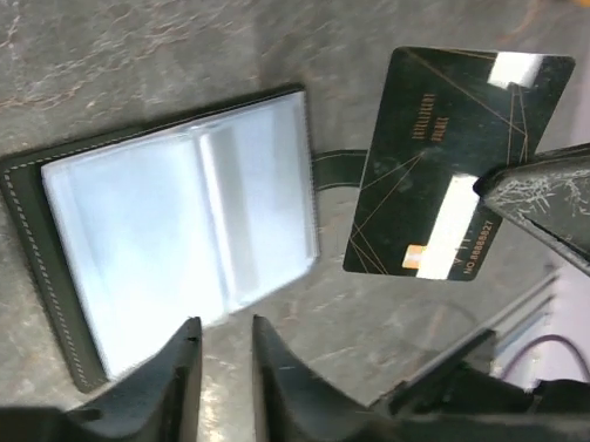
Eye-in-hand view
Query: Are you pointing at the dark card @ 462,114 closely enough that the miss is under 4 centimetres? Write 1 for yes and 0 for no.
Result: 0
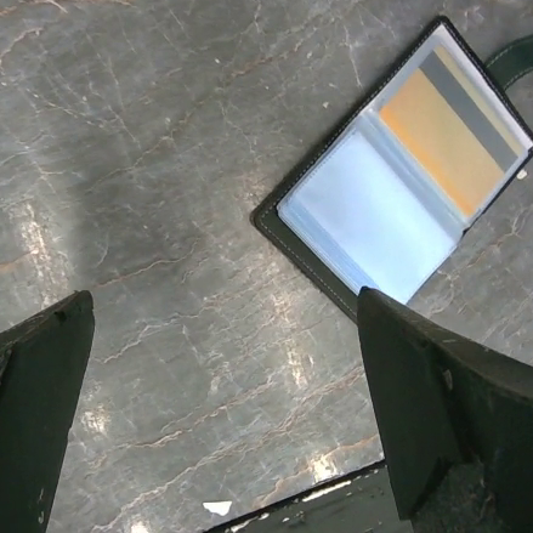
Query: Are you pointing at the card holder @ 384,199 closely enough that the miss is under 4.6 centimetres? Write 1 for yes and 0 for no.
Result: 0
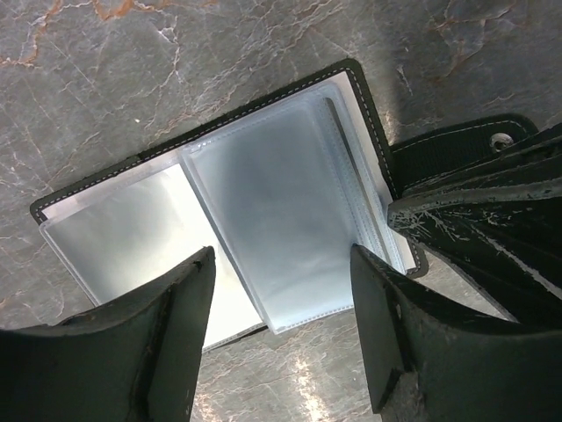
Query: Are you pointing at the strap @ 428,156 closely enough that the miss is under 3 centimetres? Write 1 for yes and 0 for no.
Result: 0
